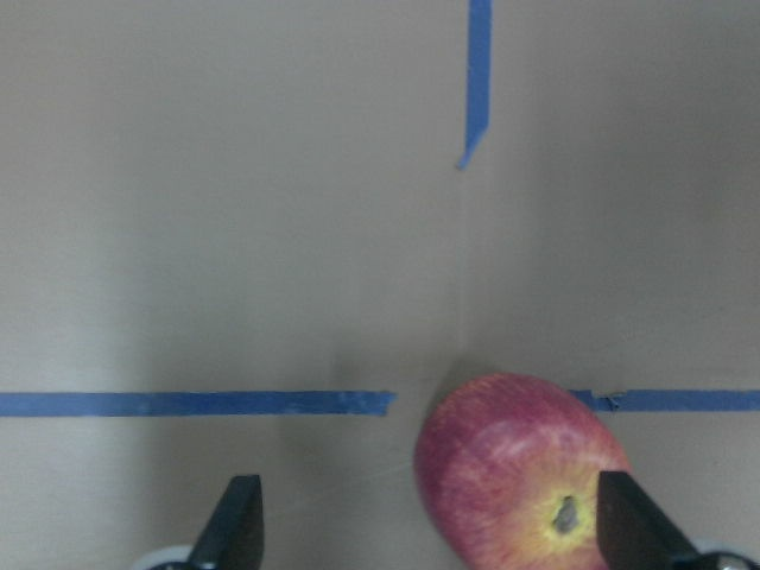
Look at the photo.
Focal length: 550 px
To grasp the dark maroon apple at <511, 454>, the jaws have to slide right.
